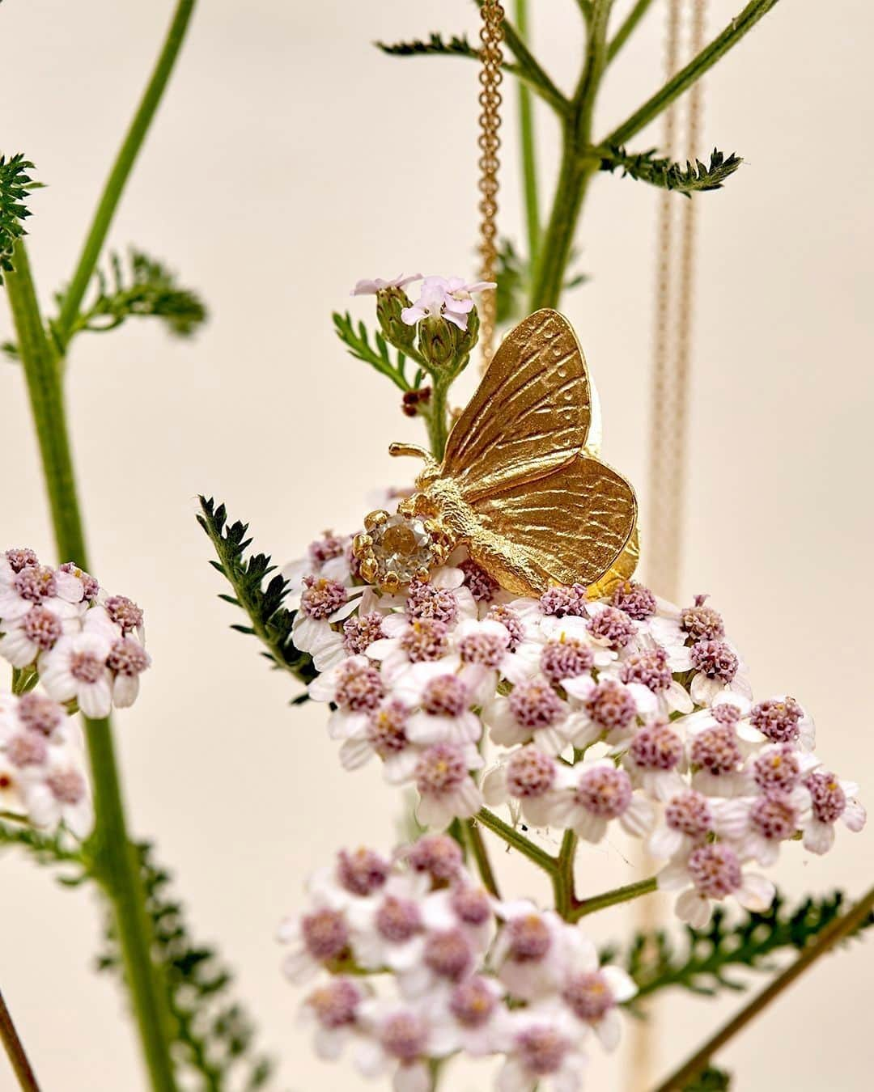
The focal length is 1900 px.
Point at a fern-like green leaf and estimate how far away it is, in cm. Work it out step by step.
Location: (255, 589)
Edges: (205, 497), (305, 680)
Size in the image = sqrt((305 - 205)^2 + (680 - 497)^2) = 209 px
Actual size: about 1.4 cm
Depth = focal length * actual size / size in the image = 1900 * 1.4 / 209 = 12.7 cm
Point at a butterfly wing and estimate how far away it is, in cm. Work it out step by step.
Location: (523, 411)
Edges: (471, 500), (570, 325)
Size in the image = sqrt((570 - 471)^2 + (500 - 325)^2) = 201 px
Actual size: about 1.4 cm
Depth = focal length * actual size / size in the image = 1900 * 1.4 / 201 = 13.2 cm
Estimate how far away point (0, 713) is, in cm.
11.5
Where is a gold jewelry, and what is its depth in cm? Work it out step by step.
Location: (515, 482)
Edges: (392, 591), (587, 370)
Size in the image = sqrt((587 - 392)^2 + (591 - 370)^2) = 295 px
Actual size: about 2.0 cm
Depth = focal length * actual size / size in the image = 1900 * 2.0 / 295 = 12.9 cm
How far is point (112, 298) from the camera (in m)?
0.148
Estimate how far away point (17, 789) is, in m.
0.112
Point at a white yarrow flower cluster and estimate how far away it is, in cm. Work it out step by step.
Location: (570, 718)
Edges: (299, 618), (862, 823)
Size in the image = sqrt((862 - 299)^2 + (823 - 618)^2) = 599 px
Actual size: about 3.8 cm
Depth = focal length * actual size / size in the image = 1900 * 3.8 / 599 = 12.1 cm
